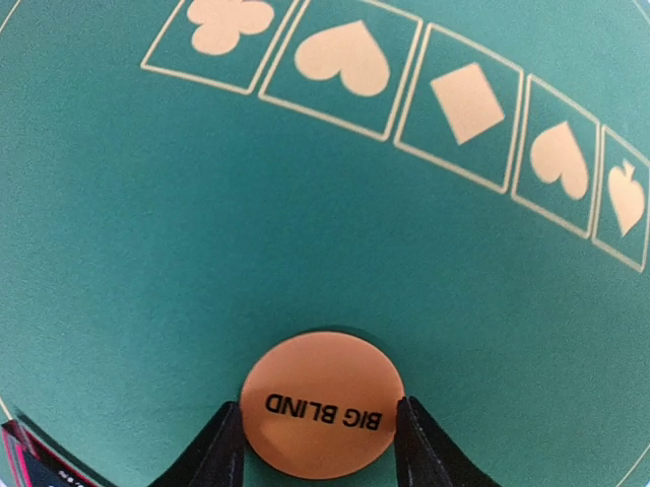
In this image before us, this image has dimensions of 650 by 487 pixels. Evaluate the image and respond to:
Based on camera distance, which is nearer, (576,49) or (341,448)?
(341,448)

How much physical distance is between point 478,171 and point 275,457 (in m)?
0.11

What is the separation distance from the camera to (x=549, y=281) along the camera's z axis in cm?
10.7

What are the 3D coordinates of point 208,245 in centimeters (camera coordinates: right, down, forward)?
(-3.1, 0.1, 9.9)

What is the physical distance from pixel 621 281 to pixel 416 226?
0.10 metres

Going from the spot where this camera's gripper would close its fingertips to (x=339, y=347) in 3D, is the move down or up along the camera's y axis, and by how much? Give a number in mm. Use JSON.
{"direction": "up", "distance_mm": 23}

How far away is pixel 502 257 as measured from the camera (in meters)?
0.11

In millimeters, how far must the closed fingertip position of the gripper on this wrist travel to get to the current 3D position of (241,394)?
25

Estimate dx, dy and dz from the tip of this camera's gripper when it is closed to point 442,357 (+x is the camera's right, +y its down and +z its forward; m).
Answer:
(0.038, -0.015, 0.008)

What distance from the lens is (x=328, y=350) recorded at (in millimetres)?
93

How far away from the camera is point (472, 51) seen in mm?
111

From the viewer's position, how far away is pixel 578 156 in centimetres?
11.2

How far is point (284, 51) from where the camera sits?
10.5 cm

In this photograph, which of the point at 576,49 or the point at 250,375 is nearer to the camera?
the point at 250,375

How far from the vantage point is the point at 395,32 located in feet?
0.35

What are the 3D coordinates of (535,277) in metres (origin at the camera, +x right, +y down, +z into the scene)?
(0.077, 0.013, 0.106)

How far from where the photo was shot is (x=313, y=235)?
10.1cm

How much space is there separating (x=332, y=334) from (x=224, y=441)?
1.60 inches

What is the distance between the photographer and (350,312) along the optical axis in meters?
0.10

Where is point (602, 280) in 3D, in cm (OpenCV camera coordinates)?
(11.7, 1.6, 10.9)

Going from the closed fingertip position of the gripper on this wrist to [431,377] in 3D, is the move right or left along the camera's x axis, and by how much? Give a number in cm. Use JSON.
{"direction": "right", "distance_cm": 3.5}

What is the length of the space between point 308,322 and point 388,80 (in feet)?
0.27

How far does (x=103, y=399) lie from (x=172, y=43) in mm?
123

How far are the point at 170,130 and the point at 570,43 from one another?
17.7 centimetres
